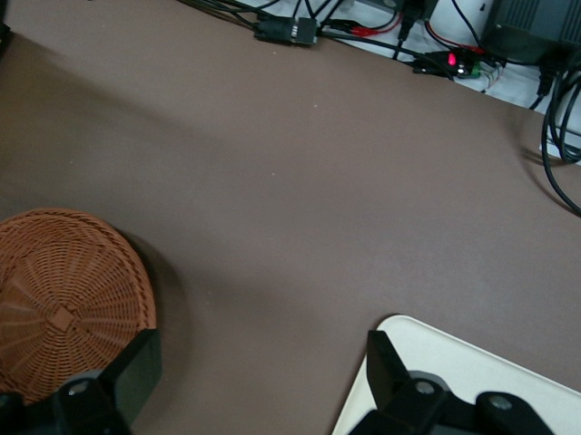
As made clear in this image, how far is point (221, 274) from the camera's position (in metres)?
0.477

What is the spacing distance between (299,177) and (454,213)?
0.692 ft

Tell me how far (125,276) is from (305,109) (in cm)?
33.7

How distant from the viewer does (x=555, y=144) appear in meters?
0.451

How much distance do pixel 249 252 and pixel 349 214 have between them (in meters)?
0.144

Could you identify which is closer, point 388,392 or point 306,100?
point 388,392

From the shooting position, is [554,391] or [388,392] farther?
[554,391]

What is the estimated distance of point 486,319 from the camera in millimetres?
441

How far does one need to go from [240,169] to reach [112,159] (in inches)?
7.53

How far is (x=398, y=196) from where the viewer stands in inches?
18.50

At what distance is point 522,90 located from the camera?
0.473 m

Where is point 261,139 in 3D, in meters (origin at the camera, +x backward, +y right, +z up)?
(-0.495, -0.044, 0.117)

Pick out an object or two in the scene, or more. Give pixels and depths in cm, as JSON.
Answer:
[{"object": "basket", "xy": [64, 316], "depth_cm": 46.8}, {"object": "tray", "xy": [473, 372], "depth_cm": 43.4}]

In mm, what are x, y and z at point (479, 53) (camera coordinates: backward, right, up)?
(-474, 253, 229)

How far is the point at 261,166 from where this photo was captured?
0.491 meters

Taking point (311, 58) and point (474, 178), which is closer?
point (474, 178)

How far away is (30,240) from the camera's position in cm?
47.8

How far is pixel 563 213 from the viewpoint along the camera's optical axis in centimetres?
44.9
